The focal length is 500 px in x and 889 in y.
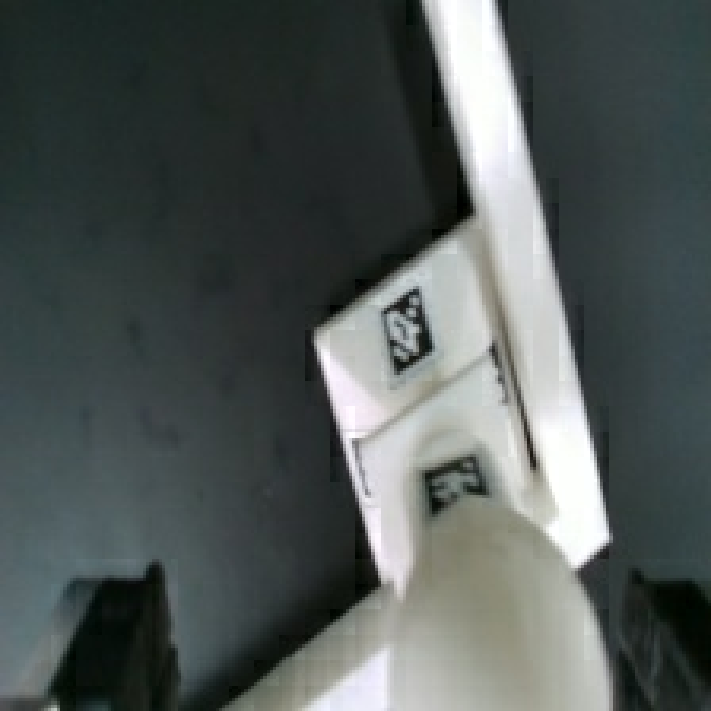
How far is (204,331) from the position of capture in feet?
0.814

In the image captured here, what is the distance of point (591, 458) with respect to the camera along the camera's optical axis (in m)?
0.235

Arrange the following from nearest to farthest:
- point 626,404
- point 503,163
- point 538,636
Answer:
point 538,636 < point 503,163 < point 626,404

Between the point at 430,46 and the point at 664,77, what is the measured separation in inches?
4.36

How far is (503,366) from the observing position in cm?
24.1

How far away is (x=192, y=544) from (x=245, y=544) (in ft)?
0.093

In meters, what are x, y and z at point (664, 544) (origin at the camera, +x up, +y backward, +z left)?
(-0.060, -0.278, -0.168)

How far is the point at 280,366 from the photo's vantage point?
0.253 meters

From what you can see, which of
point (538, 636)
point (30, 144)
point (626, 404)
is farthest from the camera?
point (626, 404)

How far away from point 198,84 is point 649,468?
254 millimetres

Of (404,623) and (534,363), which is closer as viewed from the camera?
(404,623)

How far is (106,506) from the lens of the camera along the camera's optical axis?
26.3cm

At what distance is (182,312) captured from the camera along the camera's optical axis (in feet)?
0.808

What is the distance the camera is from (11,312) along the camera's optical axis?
243 millimetres

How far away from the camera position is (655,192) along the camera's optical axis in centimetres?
24.4

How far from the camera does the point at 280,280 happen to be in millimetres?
245

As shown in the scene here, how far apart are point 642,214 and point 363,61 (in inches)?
5.59

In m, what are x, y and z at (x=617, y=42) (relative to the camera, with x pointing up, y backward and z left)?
(0.079, -0.231, -0.118)

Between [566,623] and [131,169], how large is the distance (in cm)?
20.9

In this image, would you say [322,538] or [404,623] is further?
[322,538]

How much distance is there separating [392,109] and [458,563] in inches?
5.42

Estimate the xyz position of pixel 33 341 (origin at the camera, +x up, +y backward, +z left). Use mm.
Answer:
(2, -246, 160)

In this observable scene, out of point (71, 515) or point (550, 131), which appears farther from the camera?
point (71, 515)
